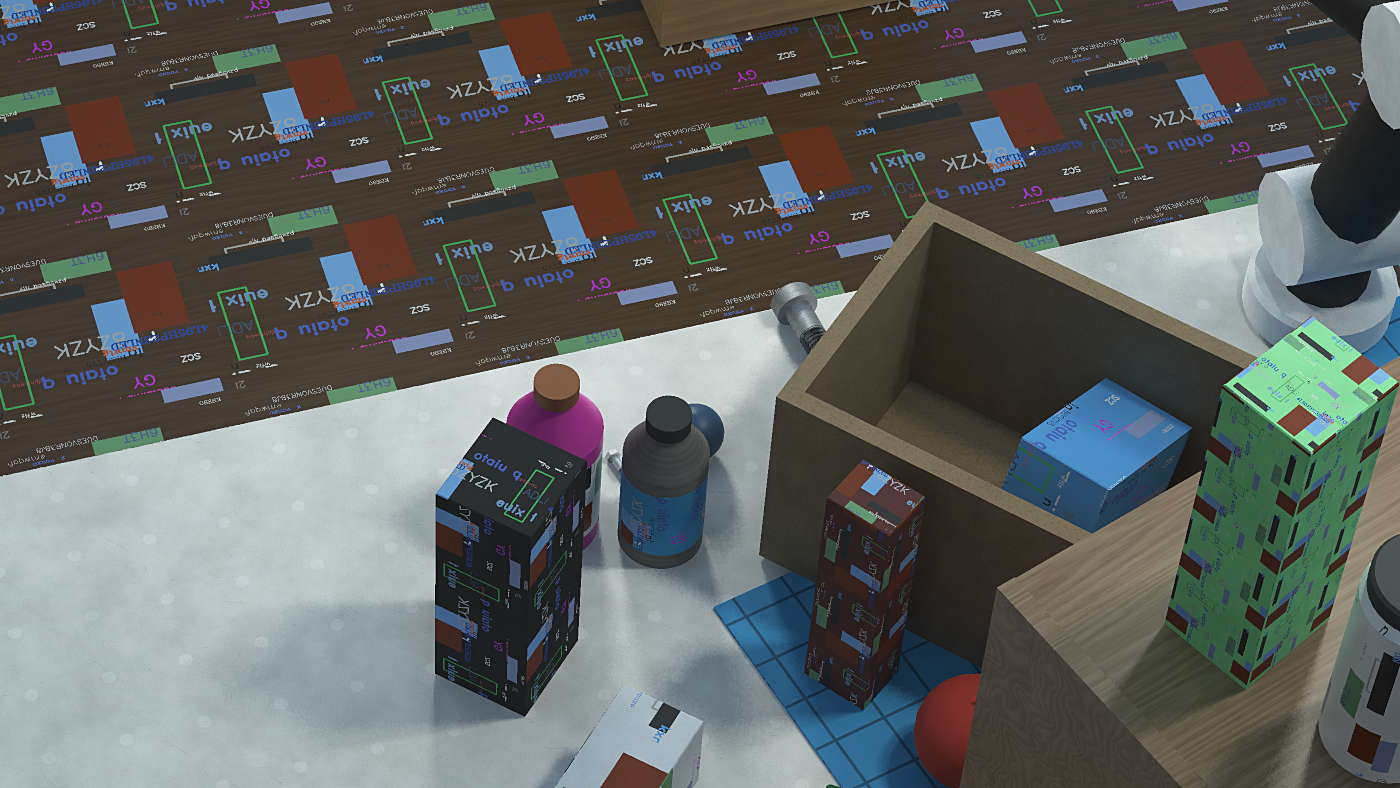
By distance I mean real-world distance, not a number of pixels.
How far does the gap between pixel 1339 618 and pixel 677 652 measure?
54.0cm

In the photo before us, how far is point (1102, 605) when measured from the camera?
7.489 feet

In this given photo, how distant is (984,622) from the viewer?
2636 millimetres

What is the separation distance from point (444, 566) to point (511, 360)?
1.081m

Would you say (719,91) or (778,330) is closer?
(778,330)

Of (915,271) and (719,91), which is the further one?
(719,91)

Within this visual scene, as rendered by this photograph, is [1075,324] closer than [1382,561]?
No

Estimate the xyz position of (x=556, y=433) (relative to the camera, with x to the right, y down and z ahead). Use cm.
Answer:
(-9.3, 2.6, 262.4)

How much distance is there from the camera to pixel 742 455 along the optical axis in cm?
277.6

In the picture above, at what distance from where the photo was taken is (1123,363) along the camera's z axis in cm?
268.5

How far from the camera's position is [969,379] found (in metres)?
2.784

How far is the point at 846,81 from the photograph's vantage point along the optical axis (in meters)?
3.859

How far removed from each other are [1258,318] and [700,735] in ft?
1.832

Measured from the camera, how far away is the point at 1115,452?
8.607 feet

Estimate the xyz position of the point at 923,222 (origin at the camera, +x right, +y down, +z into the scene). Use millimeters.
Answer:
(148, -114, 2688)

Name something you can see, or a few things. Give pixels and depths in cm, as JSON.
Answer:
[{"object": "box", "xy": [1098, 457], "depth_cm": 261.2}]

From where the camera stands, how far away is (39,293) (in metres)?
3.643

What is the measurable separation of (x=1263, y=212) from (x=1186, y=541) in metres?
0.658
